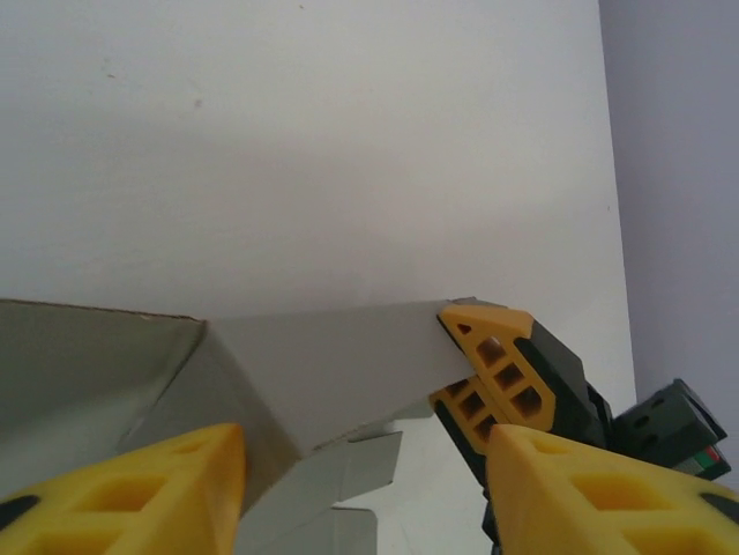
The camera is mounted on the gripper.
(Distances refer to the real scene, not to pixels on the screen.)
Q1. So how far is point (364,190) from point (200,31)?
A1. 12.0 cm

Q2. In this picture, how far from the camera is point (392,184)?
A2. 29.4 cm

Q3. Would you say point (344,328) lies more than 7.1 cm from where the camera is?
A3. yes

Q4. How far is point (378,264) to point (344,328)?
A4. 14.6 cm

